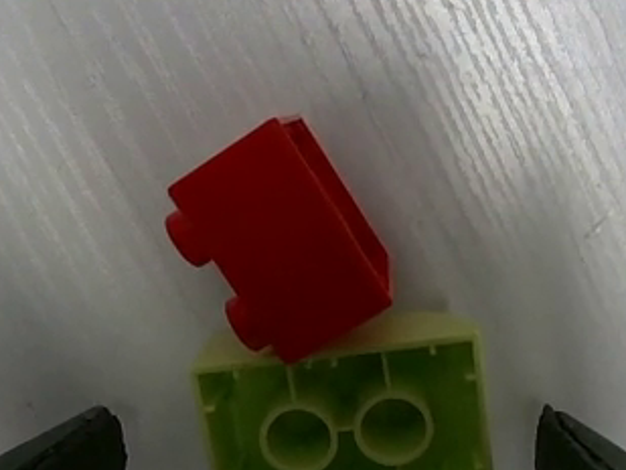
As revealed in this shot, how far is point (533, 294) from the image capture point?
0.472 ft

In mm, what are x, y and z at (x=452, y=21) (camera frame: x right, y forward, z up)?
(24, 137, 35)

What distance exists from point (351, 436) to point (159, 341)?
4.3 centimetres

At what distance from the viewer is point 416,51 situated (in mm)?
139

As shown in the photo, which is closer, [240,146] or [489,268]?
[240,146]

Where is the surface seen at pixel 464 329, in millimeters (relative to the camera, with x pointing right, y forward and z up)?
(25, 128, -15)

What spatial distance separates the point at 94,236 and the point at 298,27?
0.171ft

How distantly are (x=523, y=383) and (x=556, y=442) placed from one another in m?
0.02

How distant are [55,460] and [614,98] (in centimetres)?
10.8

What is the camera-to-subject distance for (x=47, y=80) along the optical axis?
14.4 centimetres

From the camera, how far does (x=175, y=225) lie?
4.64 inches

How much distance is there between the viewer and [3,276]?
151 millimetres

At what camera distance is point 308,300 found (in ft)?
0.38

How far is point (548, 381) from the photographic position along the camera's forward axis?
0.480ft

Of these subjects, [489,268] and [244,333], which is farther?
[489,268]

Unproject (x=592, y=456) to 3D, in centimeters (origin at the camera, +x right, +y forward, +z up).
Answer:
(4.1, 11.2, -3.3)

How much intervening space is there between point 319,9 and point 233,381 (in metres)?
0.06

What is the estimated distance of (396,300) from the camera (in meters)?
0.15

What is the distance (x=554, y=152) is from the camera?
0.457 feet

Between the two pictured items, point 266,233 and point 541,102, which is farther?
point 541,102

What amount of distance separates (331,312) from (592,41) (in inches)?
2.58
